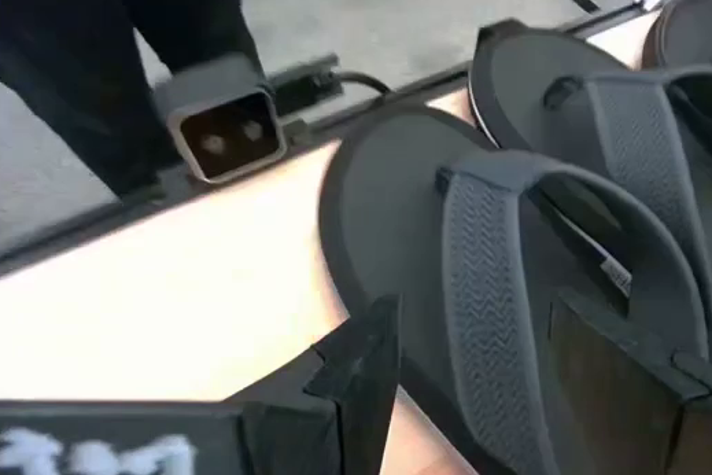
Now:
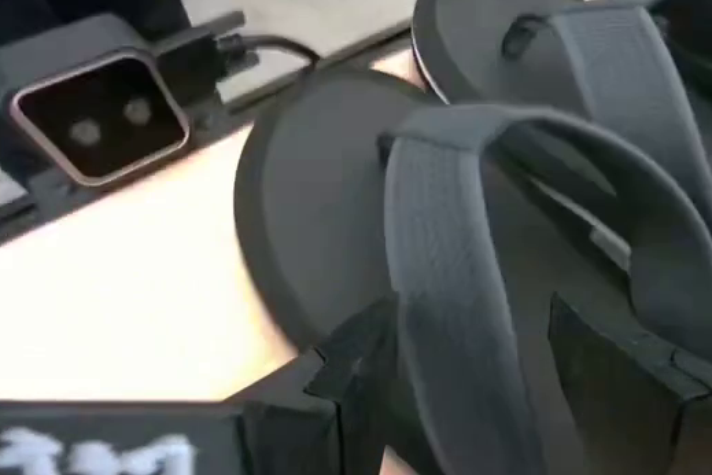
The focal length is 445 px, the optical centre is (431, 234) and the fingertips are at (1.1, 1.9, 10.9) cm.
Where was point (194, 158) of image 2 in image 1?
[285, 167]
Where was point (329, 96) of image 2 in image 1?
[399, 129]
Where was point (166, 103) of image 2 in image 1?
[272, 125]
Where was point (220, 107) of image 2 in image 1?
[304, 128]
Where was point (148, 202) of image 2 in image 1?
[249, 199]
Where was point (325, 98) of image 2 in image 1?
[395, 129]
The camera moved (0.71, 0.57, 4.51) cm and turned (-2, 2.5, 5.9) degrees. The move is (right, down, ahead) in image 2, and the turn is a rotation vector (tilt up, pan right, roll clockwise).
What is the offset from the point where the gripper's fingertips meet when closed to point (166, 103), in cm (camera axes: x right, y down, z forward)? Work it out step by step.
In image 1: (272, 125)
Lens distortion: small
Corrected for the turn = (272, 125) rotated by (2, -2.5, -5.9) degrees = (237, 125)
Parallax in x = 237 − 166 = 71 px
Pixels from centre = 237 − 431 = -194 px
Depth = (focal length × move right − pixels from centre × move ahead) / parallax = (445 × 0.71 − (-194) × 4.51) / 71 = (315.95 − (-874.94)) / 71 = 1190.89 / 71 = 16.8 cm
Right of the camera = (x − centre x) × depth / focal length = (166 − 431) × 16.8 / 445 = -10.0 cm
Down from the camera = (y − centre y) × depth / focal length = (103 − 234) × 16.8 / 445 = -4.9 cm
Offset = (right, down, depth) − fingertips = (-10.0, -4.9, 16.8) − (1.1, 1.9, 10.9) = (-11.1, -6.8, 5.9) cm
Would the fingertips close on that exact spot? no
